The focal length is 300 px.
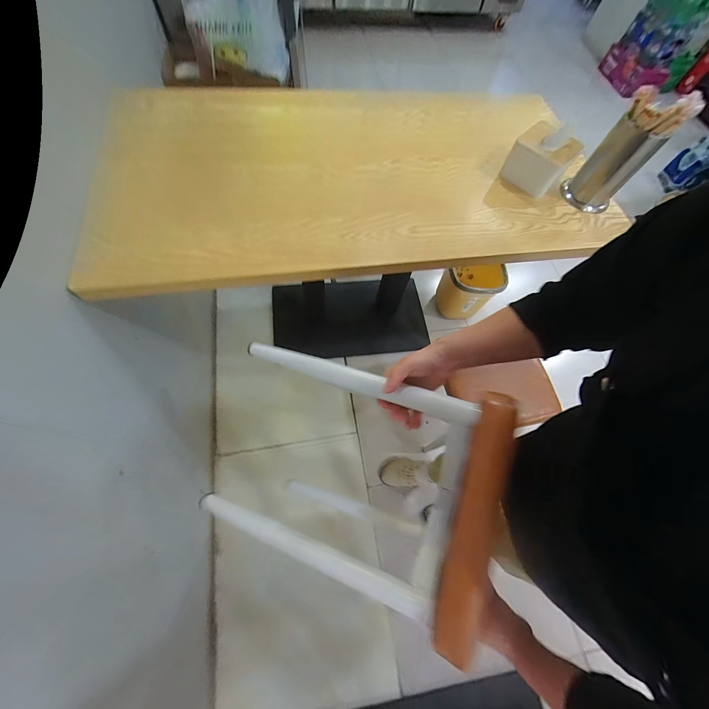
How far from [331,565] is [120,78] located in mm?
1791

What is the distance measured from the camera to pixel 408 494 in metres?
1.086

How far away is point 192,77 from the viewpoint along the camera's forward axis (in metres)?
1.112

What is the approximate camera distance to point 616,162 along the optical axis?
2.047 feet

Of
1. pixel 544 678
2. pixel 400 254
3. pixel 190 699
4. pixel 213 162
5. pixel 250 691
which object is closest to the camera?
pixel 544 678

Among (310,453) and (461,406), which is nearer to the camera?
(461,406)

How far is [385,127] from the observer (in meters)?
0.805

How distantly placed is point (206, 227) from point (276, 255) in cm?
16.2

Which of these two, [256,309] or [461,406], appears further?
[256,309]

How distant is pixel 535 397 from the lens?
831 millimetres

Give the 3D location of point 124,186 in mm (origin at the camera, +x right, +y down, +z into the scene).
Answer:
(-503, -367, 653)

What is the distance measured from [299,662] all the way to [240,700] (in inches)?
6.84

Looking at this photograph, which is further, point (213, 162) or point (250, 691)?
point (250, 691)

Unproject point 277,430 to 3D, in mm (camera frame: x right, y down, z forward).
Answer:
(-300, 295, 1168)

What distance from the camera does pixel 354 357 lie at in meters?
1.315

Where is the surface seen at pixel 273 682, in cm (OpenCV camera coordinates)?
(-24.1, 97.0, 88.3)

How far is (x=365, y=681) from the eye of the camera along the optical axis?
904mm

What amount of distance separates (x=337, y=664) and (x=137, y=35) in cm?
227.5

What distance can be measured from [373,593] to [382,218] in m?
0.650

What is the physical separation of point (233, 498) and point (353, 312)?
0.816 meters

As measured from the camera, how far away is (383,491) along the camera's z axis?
108.7 cm

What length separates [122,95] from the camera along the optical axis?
693mm

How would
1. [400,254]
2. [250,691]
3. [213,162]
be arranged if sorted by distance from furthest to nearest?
1. [250,691]
2. [213,162]
3. [400,254]
